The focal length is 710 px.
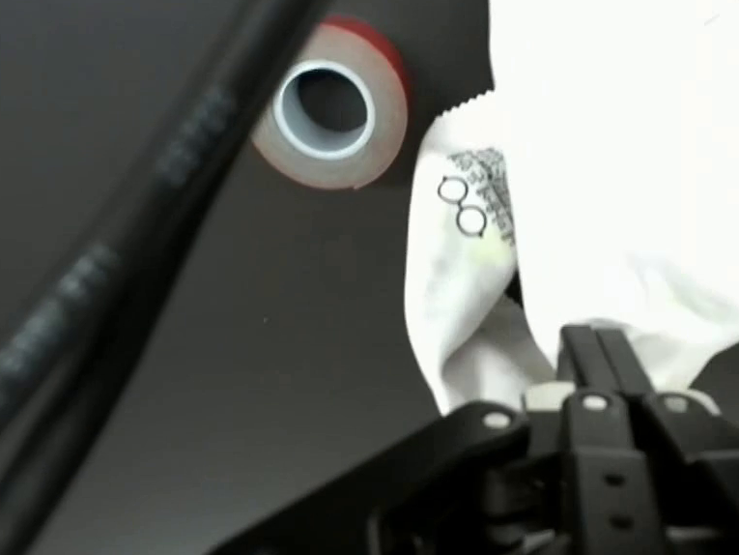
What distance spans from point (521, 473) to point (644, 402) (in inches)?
1.05

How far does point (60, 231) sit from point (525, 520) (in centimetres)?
23.4

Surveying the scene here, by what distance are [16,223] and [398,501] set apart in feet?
0.807

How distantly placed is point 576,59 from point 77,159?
186 mm

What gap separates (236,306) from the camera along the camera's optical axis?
0.301m

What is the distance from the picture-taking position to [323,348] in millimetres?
307

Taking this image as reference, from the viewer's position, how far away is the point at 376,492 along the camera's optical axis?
0.101 m

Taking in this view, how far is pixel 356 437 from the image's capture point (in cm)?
32.9

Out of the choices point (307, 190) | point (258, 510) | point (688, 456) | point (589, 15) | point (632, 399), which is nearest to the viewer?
point (688, 456)

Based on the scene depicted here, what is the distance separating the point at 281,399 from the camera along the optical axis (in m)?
0.323

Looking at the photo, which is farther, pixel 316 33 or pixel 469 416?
pixel 316 33

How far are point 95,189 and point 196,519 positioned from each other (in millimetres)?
175

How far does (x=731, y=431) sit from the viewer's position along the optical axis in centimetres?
11.2

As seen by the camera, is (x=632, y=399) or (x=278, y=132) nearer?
(x=632, y=399)

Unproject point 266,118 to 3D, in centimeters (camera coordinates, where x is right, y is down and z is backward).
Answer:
(-3.2, -5.1, -23.6)

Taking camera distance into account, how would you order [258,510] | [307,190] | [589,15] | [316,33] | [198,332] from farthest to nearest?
[258,510] → [198,332] → [307,190] → [316,33] → [589,15]

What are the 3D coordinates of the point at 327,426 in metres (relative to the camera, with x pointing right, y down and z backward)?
(-0.018, 0.068, -0.328)

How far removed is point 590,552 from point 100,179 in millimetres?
247

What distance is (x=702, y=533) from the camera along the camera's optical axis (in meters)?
0.091

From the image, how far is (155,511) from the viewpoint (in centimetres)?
36.6

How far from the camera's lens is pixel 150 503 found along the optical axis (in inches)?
14.31

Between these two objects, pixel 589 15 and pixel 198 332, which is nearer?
pixel 589 15

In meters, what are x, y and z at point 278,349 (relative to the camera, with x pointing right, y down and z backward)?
(-0.038, 0.031, -0.310)
